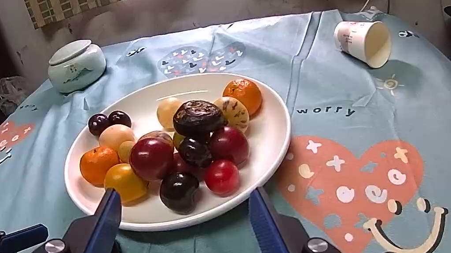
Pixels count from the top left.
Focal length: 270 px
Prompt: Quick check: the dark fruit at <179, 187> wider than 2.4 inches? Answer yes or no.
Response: no

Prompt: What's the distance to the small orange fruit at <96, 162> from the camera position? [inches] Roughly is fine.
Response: I'd estimate 11 inches.

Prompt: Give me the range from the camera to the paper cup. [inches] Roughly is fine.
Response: About 12 inches.

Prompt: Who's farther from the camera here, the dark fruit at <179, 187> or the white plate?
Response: The white plate sits farther back.

